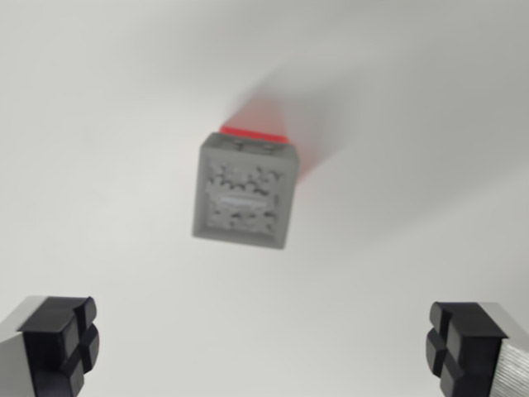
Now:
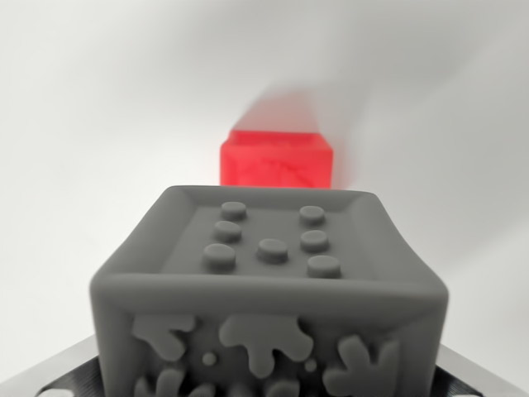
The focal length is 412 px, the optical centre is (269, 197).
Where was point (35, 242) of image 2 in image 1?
[60, 194]
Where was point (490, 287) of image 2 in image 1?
[402, 266]
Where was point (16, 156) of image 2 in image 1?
[55, 126]
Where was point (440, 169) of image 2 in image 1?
[372, 172]
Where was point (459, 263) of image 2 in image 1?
[381, 245]
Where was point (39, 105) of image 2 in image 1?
[78, 90]
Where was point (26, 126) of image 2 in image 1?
[66, 104]
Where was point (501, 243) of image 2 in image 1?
[412, 233]
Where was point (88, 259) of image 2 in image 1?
[100, 212]
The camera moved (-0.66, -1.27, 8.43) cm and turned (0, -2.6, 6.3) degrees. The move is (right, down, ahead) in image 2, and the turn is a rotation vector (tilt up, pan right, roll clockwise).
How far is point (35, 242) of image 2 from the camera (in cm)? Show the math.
In image 1: (60, 194)
Lens distortion: small
Corrected for the turn = (60, 194) rotated by (0, 2.6, -6.3) degrees = (84, 216)
Shift in x = 84 - 35 = 49 px
Pixels from centre = 84 - 269 = -185 px
Depth = (focal length × move right - pixels from centre × move ahead) / shift = (412 × (-0.66) - (-185) × 8.43) / 49 = (-271.92 - (-1559.55)) / 49 = 1287.63 / 49 = 26.3 cm
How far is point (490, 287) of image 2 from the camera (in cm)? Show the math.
In image 1: (402, 266)
Lens distortion: small
Corrected for the turn = (402, 266) rotated by (0, 2.6, -6.3) degrees = (430, 251)
Shift in x = 430 - 490 = -60 px
Pixels from centre = 430 - 269 = 161 px
Depth = (focal length × move right - pixels from centre × move ahead) / shift = (412 × (-0.66) - 161 × 8.43) / (-60) = (-271.92 - 1357.23) / (-60) = -1629.15 / (-60) = 27.2 cm
